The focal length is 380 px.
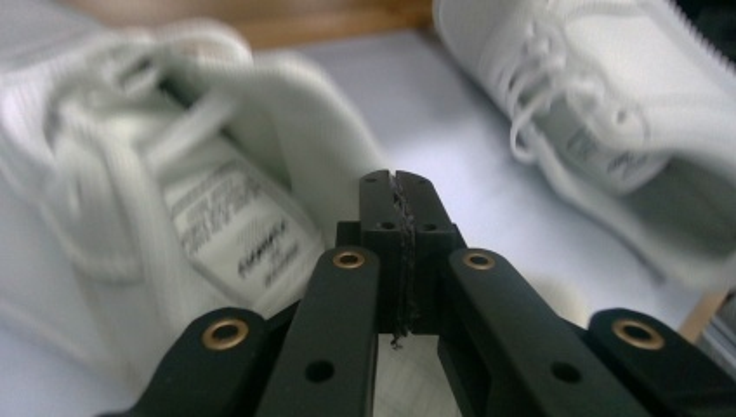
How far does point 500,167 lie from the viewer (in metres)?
0.257

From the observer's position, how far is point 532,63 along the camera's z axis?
23.2cm

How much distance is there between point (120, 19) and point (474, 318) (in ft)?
0.920

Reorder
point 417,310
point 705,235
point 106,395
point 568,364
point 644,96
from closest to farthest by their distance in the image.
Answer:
1. point 568,364
2. point 417,310
3. point 106,395
4. point 644,96
5. point 705,235

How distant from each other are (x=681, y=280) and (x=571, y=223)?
0.064 m

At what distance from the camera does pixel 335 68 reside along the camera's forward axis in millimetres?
271

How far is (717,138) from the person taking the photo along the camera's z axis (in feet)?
0.614

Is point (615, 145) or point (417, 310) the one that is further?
point (615, 145)

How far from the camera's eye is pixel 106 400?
0.390ft

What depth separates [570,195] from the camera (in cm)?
23.7

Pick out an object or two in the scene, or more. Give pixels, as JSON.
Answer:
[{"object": "tongue label", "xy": [230, 230]}]

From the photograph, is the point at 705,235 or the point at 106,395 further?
the point at 705,235

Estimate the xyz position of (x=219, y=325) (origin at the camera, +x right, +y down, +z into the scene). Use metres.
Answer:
(-0.025, 0.019, 0.062)

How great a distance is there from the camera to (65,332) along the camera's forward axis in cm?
12.2

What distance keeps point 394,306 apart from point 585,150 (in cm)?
19.3

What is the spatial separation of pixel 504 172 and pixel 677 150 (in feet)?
0.303

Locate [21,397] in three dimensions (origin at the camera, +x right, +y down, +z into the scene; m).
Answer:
(-0.117, 0.064, 0.127)

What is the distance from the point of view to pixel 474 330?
65mm
